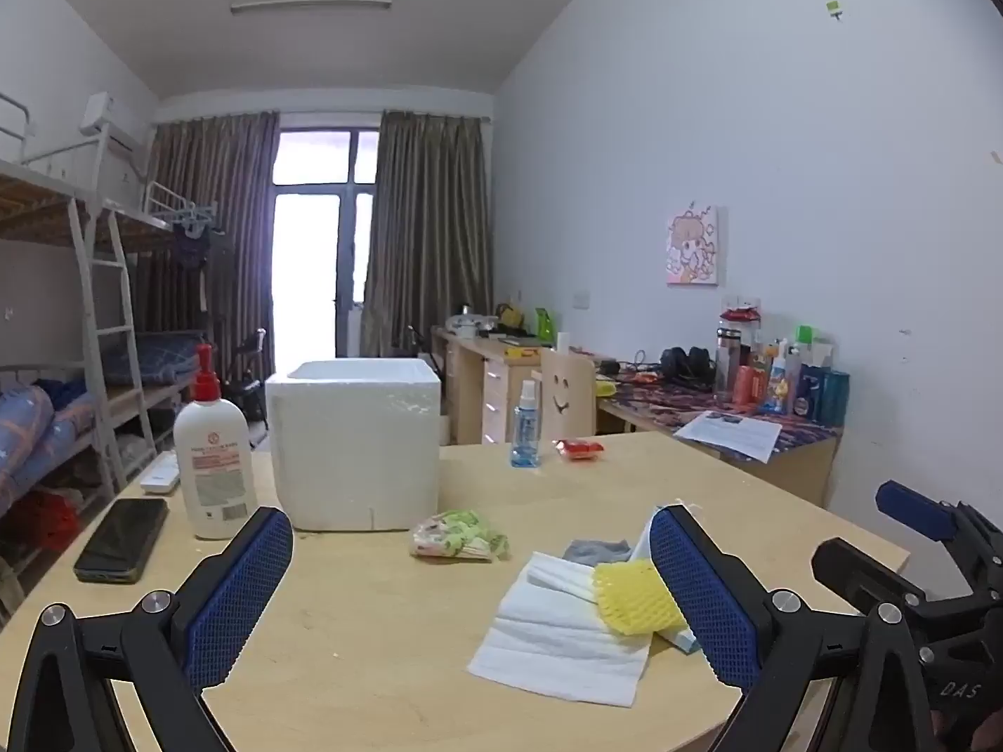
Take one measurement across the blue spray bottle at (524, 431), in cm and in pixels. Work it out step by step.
Physical size ≈ 13.4 cm
Opposite edges: (524, 467), (526, 379)
Size in the image = sqrt((526 - 524)^2 + (467 - 379)^2) = 88 px
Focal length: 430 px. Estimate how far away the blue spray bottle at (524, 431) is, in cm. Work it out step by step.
Distance from the camera = focal length * physical size / size in the image = 430 * 13.4 / 88 = 65.5 cm
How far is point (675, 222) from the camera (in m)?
1.545
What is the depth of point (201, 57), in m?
2.373
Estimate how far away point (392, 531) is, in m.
0.444
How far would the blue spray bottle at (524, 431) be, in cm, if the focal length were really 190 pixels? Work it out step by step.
Distance from the camera = focal length * physical size / size in the image = 190 * 13.4 / 88 = 28.9 cm
